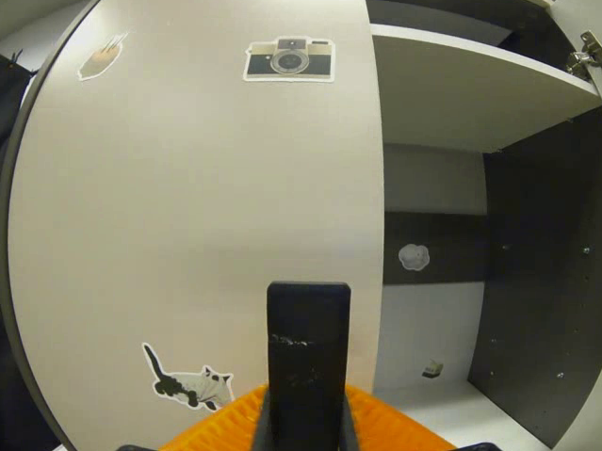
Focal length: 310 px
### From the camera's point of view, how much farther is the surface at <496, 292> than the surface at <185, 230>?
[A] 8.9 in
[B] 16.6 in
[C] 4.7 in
[A]

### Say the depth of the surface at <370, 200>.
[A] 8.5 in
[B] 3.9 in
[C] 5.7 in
[C]

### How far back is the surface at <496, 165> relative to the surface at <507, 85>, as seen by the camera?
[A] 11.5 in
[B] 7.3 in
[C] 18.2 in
[B]

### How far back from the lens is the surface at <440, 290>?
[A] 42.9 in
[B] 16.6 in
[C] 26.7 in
[B]

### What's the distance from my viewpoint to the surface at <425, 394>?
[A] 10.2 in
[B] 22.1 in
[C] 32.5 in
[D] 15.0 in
[D]

